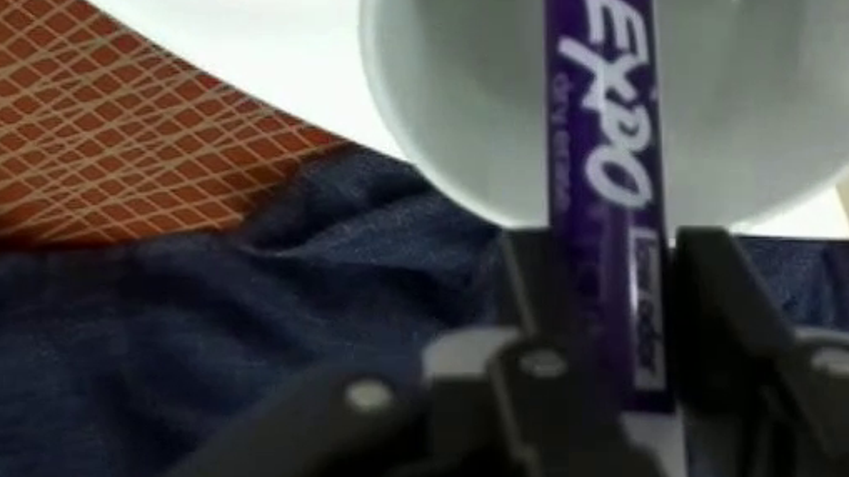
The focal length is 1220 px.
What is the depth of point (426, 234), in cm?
66.7
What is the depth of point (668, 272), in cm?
16.0
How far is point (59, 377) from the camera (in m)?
0.681
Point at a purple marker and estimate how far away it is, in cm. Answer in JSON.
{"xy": [601, 119], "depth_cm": 16.9}
